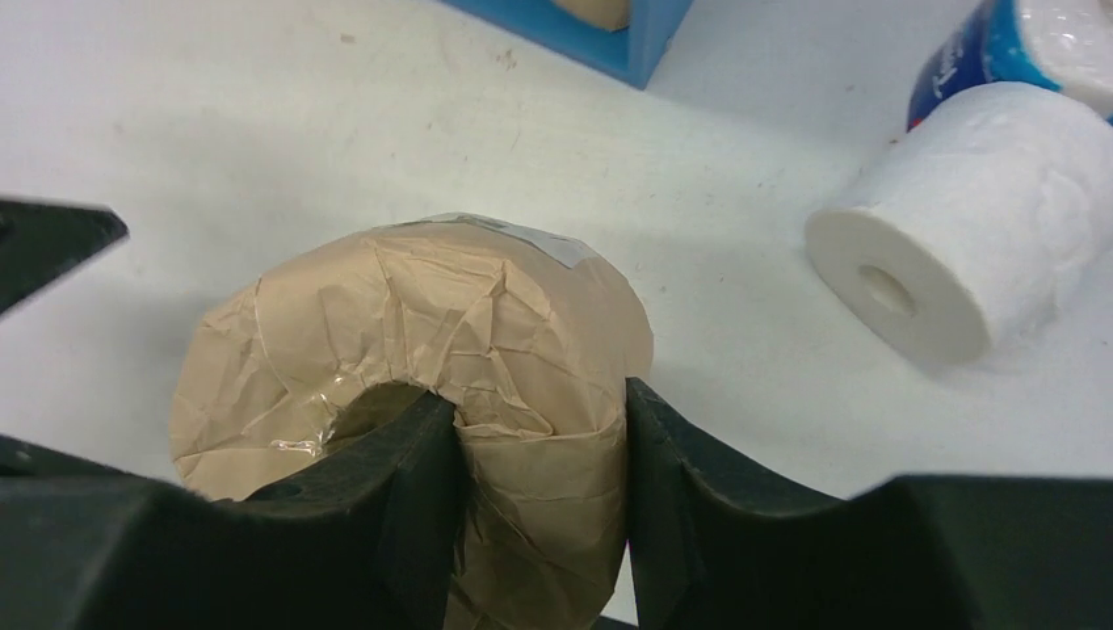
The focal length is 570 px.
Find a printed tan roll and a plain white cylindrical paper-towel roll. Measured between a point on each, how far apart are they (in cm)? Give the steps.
Printed tan roll: pixel (465, 307), depth ≈ 11.4 cm
Plain white cylindrical paper-towel roll: pixel (956, 243), depth ≈ 25.2 cm
Offset across the image ≈ 20.0 cm
Depth offset = 25.2 − 11.4 = 13.8 cm
Straight-line distance = √(offset across the image² + depth offset²) = √(20.0² + 13.8²) = 24.3 cm
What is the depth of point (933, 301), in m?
0.275
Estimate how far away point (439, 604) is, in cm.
9.9
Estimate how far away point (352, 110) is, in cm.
41.9
